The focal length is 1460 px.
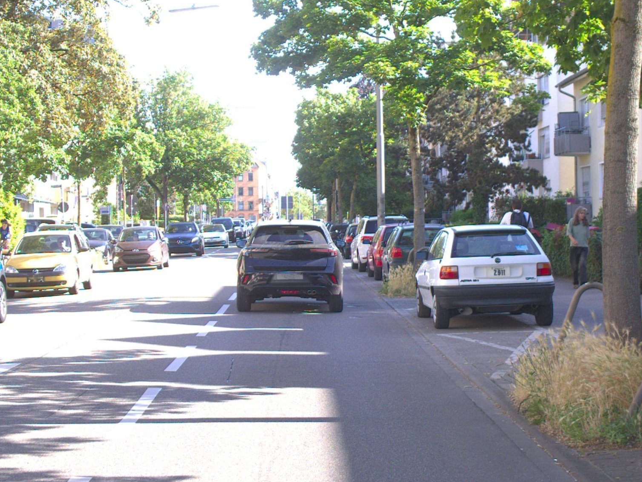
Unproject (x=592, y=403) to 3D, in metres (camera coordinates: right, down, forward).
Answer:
(1.96, 1.16, 10.54)

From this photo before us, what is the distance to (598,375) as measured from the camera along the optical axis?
10908 mm

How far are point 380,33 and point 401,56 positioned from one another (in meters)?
3.15

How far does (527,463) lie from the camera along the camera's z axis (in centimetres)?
926

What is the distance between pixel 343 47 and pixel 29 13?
16.8m

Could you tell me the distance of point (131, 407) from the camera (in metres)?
11.7

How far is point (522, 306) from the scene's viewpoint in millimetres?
19531

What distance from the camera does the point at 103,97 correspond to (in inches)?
1941

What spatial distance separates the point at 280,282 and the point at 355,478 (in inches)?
573

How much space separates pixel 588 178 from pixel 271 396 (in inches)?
2473

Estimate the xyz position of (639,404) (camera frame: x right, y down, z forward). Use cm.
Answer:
(214, 109, 984)

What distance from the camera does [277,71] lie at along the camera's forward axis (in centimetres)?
3093

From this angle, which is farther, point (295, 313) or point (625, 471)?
point (295, 313)

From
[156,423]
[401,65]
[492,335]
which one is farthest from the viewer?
[401,65]

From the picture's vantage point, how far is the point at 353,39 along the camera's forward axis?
31097 millimetres

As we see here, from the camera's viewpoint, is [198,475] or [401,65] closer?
[198,475]

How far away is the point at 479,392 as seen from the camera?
13246 mm

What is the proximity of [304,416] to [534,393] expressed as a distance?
78.0 inches

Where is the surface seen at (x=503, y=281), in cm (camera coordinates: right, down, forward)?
(243, 53, 1943)

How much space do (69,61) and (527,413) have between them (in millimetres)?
33014

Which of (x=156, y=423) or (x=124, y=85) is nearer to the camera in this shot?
(x=156, y=423)

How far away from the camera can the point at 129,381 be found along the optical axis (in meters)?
13.4

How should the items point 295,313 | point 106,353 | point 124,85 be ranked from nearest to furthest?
point 106,353 < point 295,313 < point 124,85
